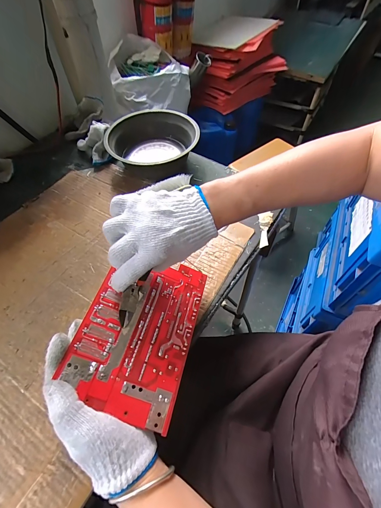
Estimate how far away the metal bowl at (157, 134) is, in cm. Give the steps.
Edges: (103, 137), (199, 137)
Actual span ~ 20.4 cm
Span in the image = 199 - 103 = 96 px
Focal length ~ 260 px
Distance from the camera = focal length * actual span / span in the image = 260 * 20.4 / 96 = 55.2 cm
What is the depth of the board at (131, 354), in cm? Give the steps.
Edges: (184, 265), (132, 426)
Actual span ~ 20.6 cm
Span in the image = sqrt((184 - 132)**2 + (426 - 265)**2) = 169 px
Distance from the camera = focal length * actual span / span in the image = 260 * 20.6 / 169 = 31.7 cm
